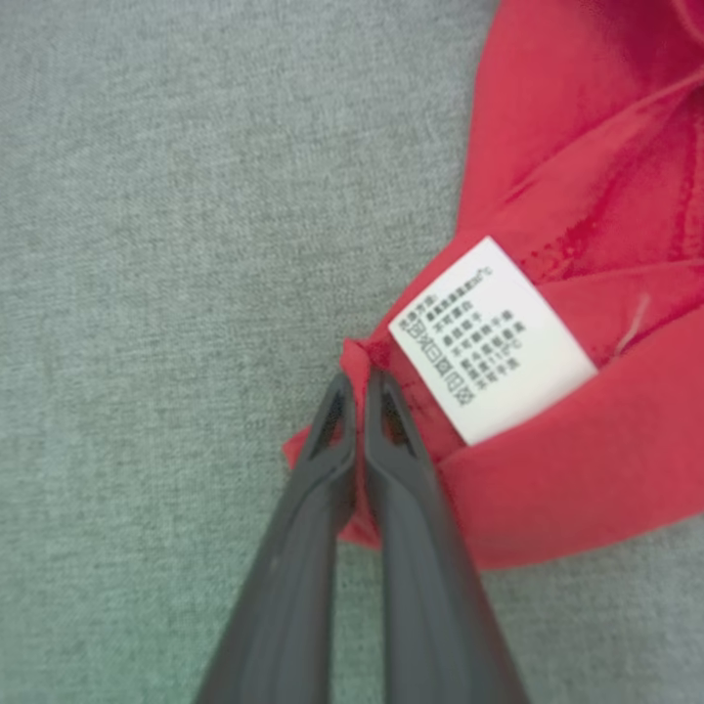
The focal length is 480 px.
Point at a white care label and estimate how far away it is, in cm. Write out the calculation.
Location: (496, 377)
Edges: (427, 387), (546, 302)
Size in the image = sqrt((546 - 427)^2 + (387 - 302)^2) = 146 px
Physical size ≈ 2.6 cm
Depth = focal length * physical size / size in the image = 480 * 2.6 / 146 = 8.5 cm
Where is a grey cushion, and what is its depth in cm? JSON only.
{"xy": [9, 467], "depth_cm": 10.3}
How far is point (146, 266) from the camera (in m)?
0.107
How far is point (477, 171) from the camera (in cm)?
10.2
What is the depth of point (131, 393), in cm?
10.2
